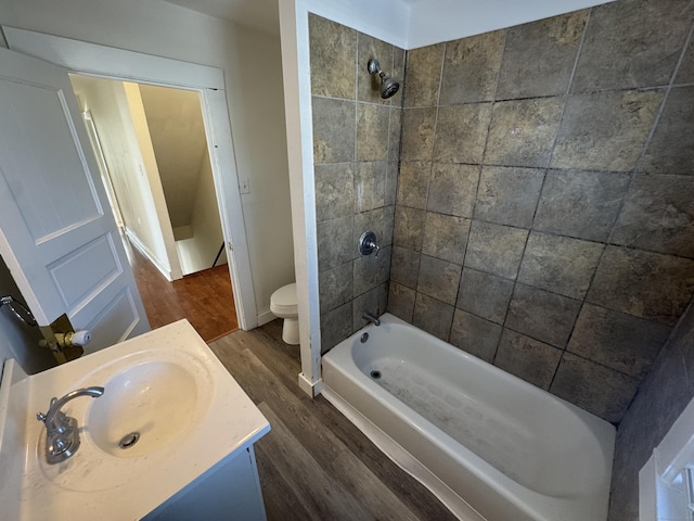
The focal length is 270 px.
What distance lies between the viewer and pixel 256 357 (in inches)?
81.9

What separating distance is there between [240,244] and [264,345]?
2.76ft

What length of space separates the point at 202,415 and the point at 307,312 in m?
0.81

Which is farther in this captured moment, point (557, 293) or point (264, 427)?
point (557, 293)

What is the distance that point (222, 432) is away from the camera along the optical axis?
70 cm

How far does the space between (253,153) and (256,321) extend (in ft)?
4.63

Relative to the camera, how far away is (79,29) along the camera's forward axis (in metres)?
1.23

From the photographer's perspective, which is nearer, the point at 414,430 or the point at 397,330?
the point at 414,430

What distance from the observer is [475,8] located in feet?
3.99

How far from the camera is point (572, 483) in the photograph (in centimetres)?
117

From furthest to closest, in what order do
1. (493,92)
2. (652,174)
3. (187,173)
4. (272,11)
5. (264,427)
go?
(187,173) > (272,11) > (493,92) > (652,174) > (264,427)

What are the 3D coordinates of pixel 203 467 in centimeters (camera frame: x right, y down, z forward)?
(-34, 48, 63)

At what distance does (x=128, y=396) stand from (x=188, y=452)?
433 millimetres

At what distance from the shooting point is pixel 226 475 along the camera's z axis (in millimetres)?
704

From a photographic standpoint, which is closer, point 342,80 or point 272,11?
point 342,80

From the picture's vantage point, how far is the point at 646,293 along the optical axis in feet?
3.61

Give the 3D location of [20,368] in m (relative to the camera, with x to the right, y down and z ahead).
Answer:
(-1.03, 0.34, 0.85)

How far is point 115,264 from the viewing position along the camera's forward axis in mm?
1536

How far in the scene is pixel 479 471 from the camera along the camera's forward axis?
3.62ft

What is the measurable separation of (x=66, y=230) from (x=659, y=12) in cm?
241

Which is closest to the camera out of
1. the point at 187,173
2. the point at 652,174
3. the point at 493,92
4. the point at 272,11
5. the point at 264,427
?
the point at 264,427

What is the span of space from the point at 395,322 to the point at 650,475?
4.48 ft

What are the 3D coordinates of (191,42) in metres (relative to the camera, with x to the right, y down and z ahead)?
(-0.90, -1.26, 1.56)
